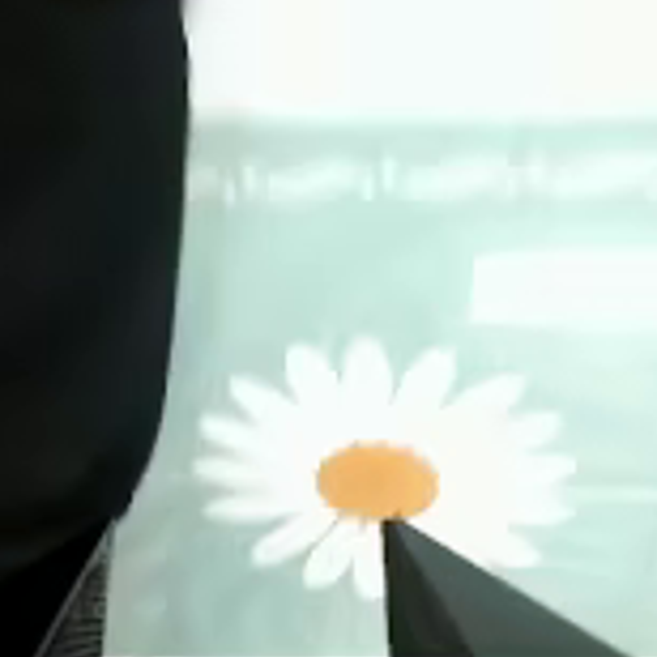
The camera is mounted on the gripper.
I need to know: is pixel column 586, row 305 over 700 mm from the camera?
no
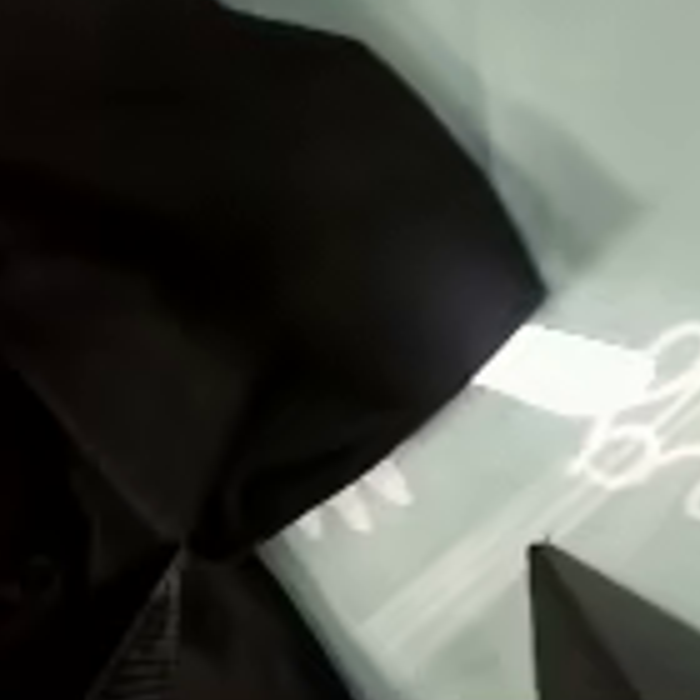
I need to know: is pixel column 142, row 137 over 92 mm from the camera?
yes
